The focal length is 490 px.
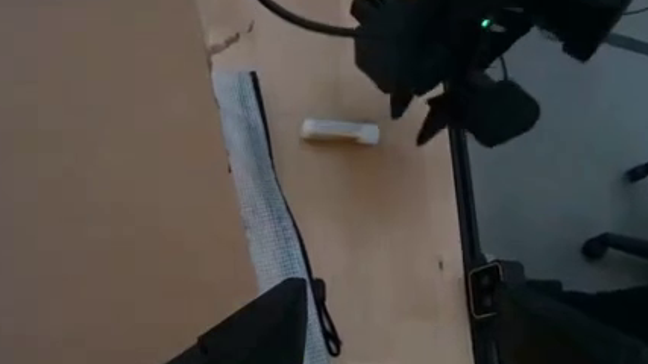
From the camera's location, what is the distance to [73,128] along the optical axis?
8.63 inches

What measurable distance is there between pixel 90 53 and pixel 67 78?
1.6cm

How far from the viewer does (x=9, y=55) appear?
0.738 feet

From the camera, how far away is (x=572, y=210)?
1.564 m

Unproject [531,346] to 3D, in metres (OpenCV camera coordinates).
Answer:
(0.037, 0.029, 0.083)

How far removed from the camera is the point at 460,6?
353 millimetres

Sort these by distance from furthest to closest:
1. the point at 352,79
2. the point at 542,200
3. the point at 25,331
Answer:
the point at 542,200
the point at 352,79
the point at 25,331

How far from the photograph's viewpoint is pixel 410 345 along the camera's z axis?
0.421m

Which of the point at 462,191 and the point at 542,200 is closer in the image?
the point at 462,191

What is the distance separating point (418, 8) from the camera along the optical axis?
0.373 metres

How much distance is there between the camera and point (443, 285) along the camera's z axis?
0.456 meters

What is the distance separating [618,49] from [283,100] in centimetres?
207.9

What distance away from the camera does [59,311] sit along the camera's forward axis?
190mm

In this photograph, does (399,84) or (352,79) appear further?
(352,79)

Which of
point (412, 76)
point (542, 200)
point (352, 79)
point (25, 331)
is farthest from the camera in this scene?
point (542, 200)

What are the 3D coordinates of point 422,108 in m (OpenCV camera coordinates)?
(0.108, -0.080, 0.534)

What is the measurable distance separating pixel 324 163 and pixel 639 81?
6.733ft

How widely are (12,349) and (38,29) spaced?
0.457ft

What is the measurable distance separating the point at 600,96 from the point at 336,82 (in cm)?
173.3

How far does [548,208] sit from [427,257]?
1.240 m

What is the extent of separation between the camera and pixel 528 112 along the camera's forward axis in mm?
377

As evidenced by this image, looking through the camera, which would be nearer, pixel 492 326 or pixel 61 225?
pixel 61 225

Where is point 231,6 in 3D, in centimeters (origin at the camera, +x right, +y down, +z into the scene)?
(-9.1, -17.4, 50.6)
